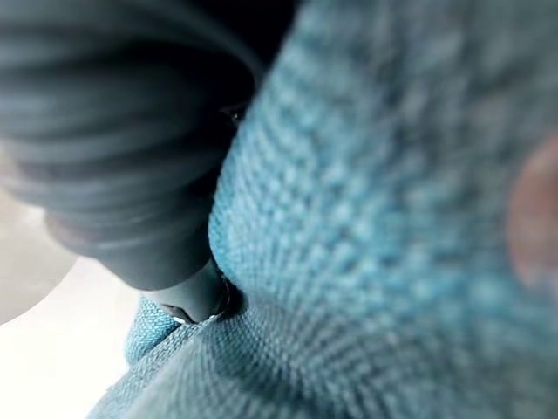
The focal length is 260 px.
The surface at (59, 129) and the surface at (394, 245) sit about 5.4 centimeters from each other.
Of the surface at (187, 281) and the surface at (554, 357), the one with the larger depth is the surface at (187, 281).
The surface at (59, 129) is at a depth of 4.0 centimeters.
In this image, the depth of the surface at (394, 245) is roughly 4.1 centimeters.
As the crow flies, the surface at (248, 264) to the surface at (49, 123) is 4.4 centimeters.
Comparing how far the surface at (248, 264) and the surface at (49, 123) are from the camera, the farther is the surface at (248, 264).
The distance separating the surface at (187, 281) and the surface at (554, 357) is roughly 7.2 centimeters.
